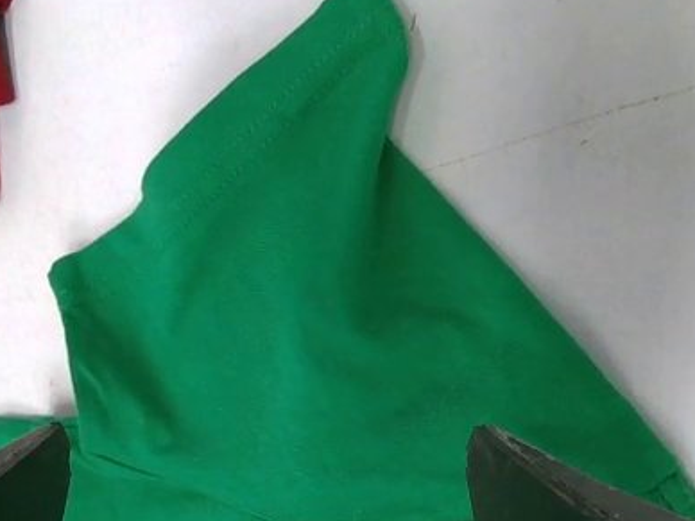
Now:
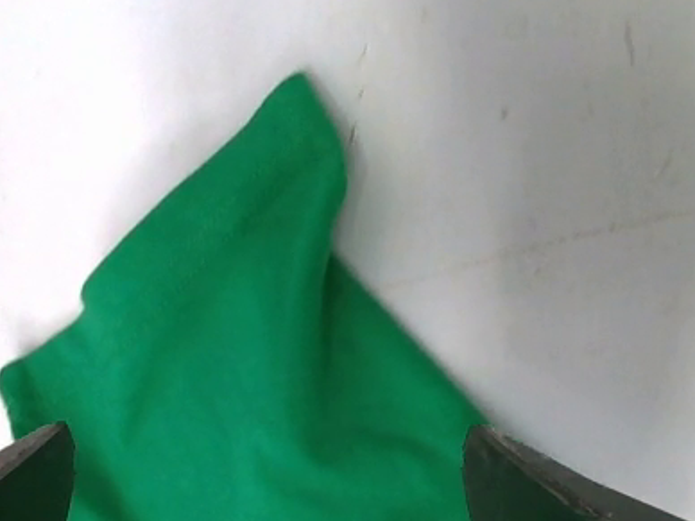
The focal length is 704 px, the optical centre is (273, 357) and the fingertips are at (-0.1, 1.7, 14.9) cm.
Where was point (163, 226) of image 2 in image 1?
[228, 109]
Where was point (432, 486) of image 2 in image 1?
[474, 354]
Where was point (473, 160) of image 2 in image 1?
[528, 41]
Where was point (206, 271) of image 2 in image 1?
[266, 154]
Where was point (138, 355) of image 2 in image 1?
[193, 238]
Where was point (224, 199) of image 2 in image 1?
[289, 82]
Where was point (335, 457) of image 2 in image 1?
[380, 332]
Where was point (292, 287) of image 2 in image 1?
[350, 165]
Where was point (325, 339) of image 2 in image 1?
[377, 218]
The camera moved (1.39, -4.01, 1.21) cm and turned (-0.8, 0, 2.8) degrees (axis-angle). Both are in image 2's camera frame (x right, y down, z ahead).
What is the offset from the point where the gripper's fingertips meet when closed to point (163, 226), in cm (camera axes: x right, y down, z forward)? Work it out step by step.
In image 1: (228, 109)
Lens distortion: small
Without the rotation = (228, 109) rotated by (0.8, 0, -2.8) degrees = (215, 100)
Disparity in y = 100 - 226 = -126 px
Pixels from centre = 100 - 357 = -257 px
Depth = (focal length * move down - pixels from centre * move ahead) / disparity = (704 * (-4.01) - (-257) * 1.21) / (-126) = (-2823.04 - (-310.97)) / (-126) = -2512.07 / (-126) = 19.9 cm
Right of the camera = (x - centre x) * depth / focal length = (163 - 273) * 19.9 / 704 = -3.1 cm
Down from the camera = (y - centre y) * depth / focal length = (226 - 357) * 19.9 / 704 = -3.7 cm
Offset = (right, down, depth) - fingertips = (-3.1, -3.7, 19.9) - (-0.1, 1.7, 14.9) = (-3.0, -5.4, 5.0) cm
If I closed now, would that point be between the fingertips? no
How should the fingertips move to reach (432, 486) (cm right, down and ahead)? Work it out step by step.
In image 1: (474, 354)
Lens distortion: small
Without the rotation = (474, 354) rotated by (0.8, 0, -2.8) degrees = (473, 334)
Disparity in y = 334 - 486 = -152 px
Pixels from centre = 334 - 357 = -23 px
Depth = (focal length * move down - pixels from centre * move ahead) / disparity = (704 * (-4.01) - (-23) * 1.21) / (-152) = (-2823.04 - (-27.83)) / (-152) = -2795.21 / (-152) = 18.4 cm
Right of the camera = (x - centre x) * depth / focal length = (432 - 273) * 18.4 / 704 = 4.2 cm
Down from the camera = (y - centre y) * depth / focal length = (486 - 357) * 18.4 / 704 = 3.4 cm
Offset = (right, down, depth) - fingertips = (4.2, 3.4, 18.4) - (-0.1, 1.7, 14.9) = (4.3, 1.7, 3.5) cm
If I closed now, would that point be between the fingertips? no
